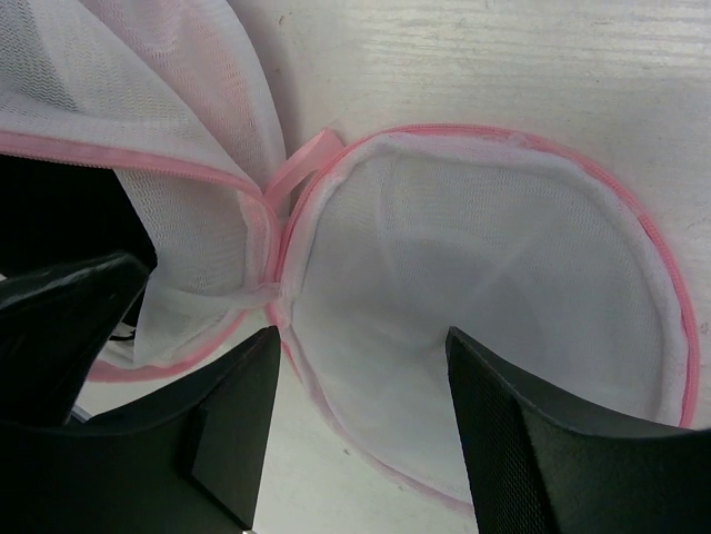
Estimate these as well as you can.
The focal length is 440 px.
depth check: pixel x=163, y=243 beyond pixel x=47, y=96?
A) Yes B) No
Answer:
A
Which is nearer to us in this shot, pixel x=10, y=349 or pixel x=261, y=59?
A) pixel x=261, y=59 B) pixel x=10, y=349
Answer:
B
I want to know how far pixel x=423, y=318 is from the camera.
A) 3.9 cm B) 17.0 cm C) 8.1 cm
Answer:
B
distance camera pixel x=504, y=191
A) 14.1 cm B) 4.5 cm C) 8.0 cm D) 2.5 cm
Answer:
A
Where along the depth axis is pixel x=501, y=115, counting from the camera?
A) 21.1 cm B) 13.7 cm C) 8.8 cm D) 32.6 cm
Answer:
B
What's the length of the vector from pixel x=261, y=59 to pixel x=10, y=349?
A) 25.6 cm B) 13.8 cm C) 7.4 cm
Answer:
B
